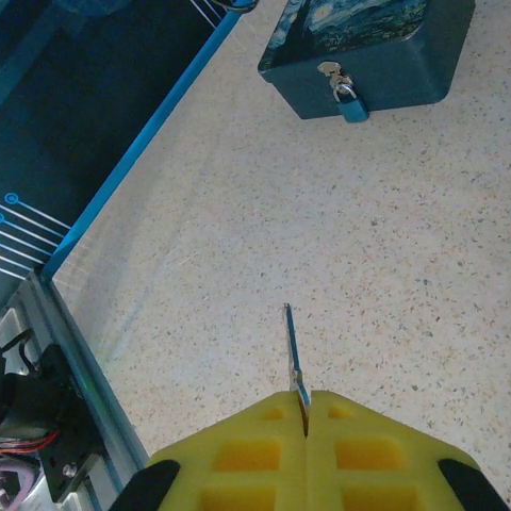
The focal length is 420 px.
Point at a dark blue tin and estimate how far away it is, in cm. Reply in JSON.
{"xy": [368, 48], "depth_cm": 33.2}
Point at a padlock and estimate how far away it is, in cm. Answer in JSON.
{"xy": [347, 98], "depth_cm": 38.8}
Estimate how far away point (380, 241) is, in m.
0.335
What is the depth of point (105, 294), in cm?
52.9
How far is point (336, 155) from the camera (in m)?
0.405
